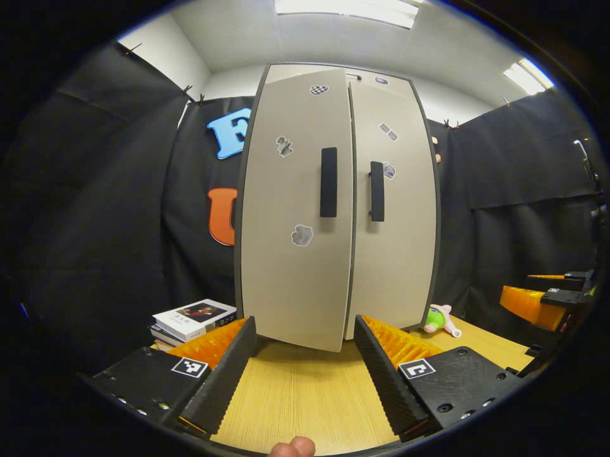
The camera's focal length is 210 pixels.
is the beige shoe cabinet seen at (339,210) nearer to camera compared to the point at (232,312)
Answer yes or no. Yes.
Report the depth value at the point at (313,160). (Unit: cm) 36.8 cm.
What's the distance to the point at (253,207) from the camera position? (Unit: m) 0.405 m.
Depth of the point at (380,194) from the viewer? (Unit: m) 0.358 m.
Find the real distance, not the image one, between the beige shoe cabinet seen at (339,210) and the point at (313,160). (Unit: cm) 12.3 cm.
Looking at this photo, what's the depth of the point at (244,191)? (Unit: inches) 16.4 in.
